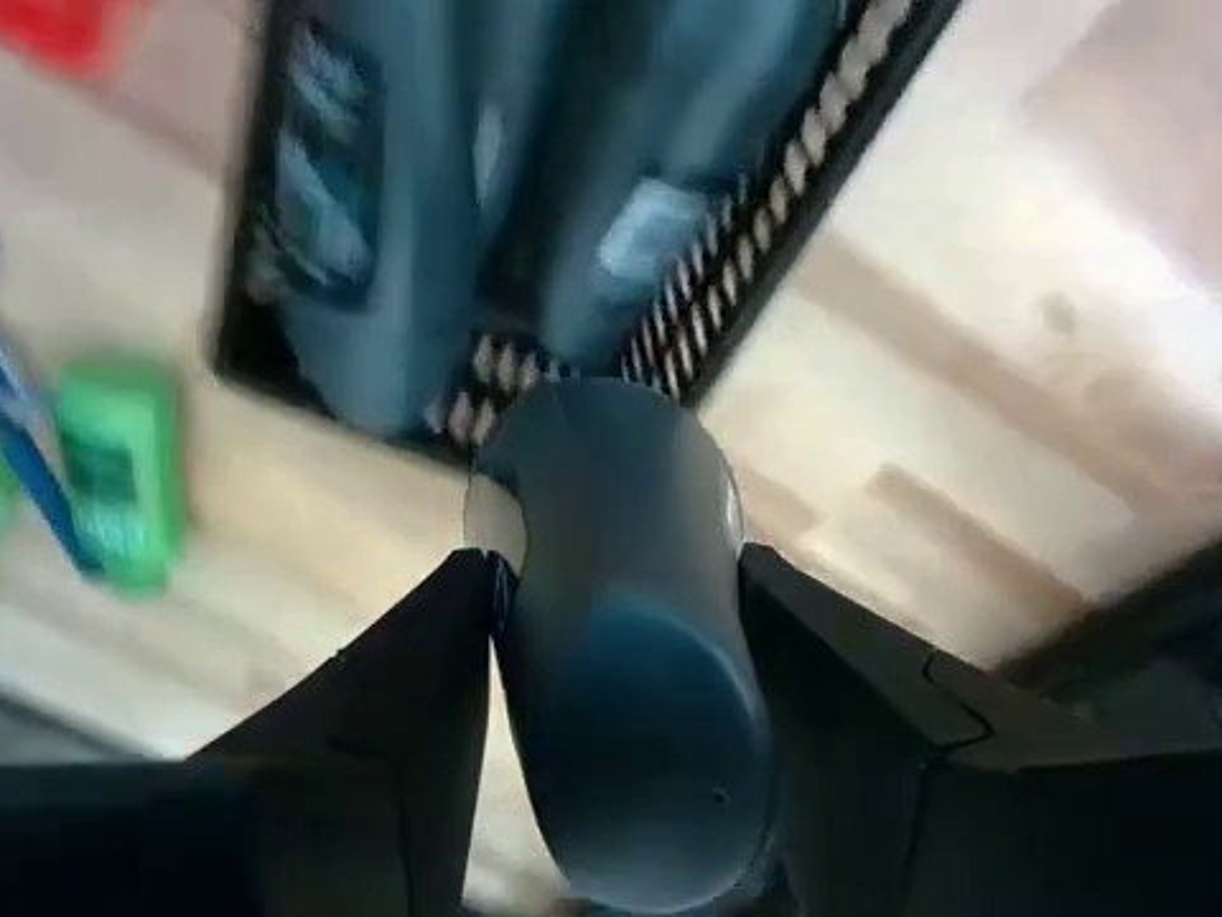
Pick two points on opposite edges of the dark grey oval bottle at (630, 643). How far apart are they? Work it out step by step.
True span ≈ 2.6 cm
Edges: (499, 663), (741, 627)
Span in the image = sqrt((741 - 499)^2 + (663 - 627)^2) = 245 px
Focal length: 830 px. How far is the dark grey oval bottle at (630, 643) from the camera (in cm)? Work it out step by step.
Distance from the camera = focal length * true span / span in the image = 830 * 2.6 / 245 = 8.8 cm
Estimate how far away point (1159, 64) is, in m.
0.18
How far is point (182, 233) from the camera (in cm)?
24.2
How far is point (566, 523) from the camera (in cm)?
9.4
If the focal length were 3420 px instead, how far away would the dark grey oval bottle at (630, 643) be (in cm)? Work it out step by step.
Distance from the camera = focal length * true span / span in the image = 3420 * 2.6 / 245 = 36.3 cm
